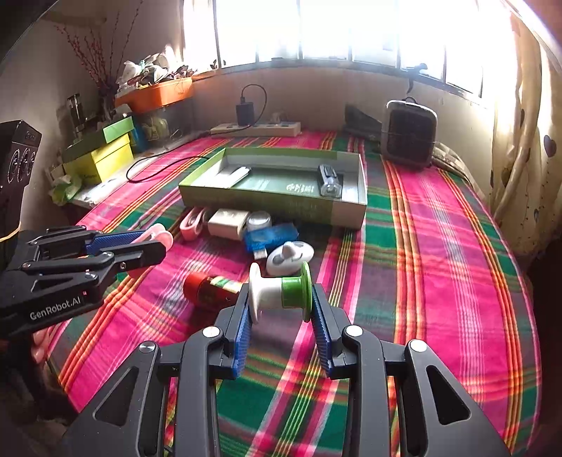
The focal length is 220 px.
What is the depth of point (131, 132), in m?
0.516
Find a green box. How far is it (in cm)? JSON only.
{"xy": [276, 167], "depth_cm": 35.9}
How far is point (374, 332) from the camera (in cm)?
14.6
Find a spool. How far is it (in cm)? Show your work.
Location: (268, 292)
Endpoints: (248, 293), (311, 292)
Apparent size = √((311 - 248)² + (293 - 292)²) = 63 px
Actual size ≈ 3.1 cm
Depth = focal length × actual size / apparent size = 220 × 3.1 / 63 = 10.8 cm
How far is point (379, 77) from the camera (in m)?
0.417
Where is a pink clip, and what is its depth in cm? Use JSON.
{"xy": [192, 224], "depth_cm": 23.5}
